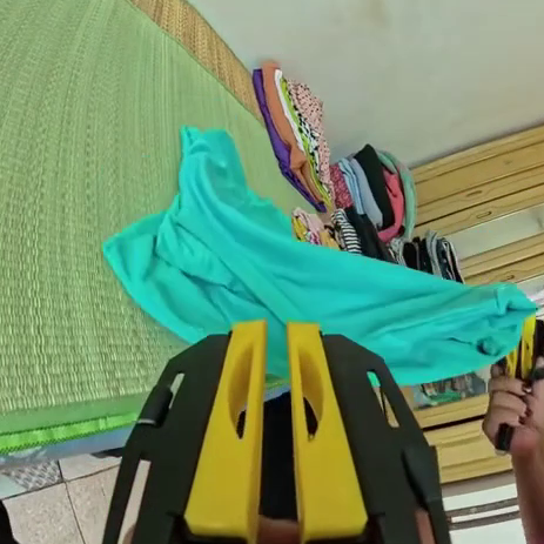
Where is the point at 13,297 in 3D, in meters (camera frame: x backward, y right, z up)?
(-0.254, -0.242, -0.013)

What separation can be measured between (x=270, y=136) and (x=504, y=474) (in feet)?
8.244

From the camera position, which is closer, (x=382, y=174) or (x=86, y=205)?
(x=86, y=205)

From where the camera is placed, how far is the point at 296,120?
119.5 cm

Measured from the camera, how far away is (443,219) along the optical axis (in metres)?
2.180

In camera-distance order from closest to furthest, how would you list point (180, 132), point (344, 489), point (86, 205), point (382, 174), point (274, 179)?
1. point (344, 489)
2. point (86, 205)
3. point (180, 132)
4. point (274, 179)
5. point (382, 174)

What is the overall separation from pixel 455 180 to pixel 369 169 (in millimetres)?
817

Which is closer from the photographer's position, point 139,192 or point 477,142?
point 139,192

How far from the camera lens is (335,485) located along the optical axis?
6.1cm

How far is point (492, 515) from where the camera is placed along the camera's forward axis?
103.0cm

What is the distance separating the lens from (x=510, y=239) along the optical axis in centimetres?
196.8

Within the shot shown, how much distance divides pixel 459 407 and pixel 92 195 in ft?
7.718

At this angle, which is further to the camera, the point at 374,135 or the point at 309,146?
the point at 374,135

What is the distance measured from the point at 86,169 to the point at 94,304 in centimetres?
18.2

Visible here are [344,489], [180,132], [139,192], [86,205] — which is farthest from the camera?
[180,132]

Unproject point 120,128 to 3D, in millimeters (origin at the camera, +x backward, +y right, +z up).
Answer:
(-470, -233, 232)

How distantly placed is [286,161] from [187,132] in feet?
2.024

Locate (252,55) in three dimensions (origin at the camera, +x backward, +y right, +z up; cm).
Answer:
(-129.3, -8.7, 94.5)

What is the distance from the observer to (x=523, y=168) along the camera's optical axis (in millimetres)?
1963

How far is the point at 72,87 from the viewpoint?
1.306 feet

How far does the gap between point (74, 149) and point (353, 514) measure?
46.9cm

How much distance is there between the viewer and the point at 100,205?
39.1cm

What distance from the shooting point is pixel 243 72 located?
49.74 inches
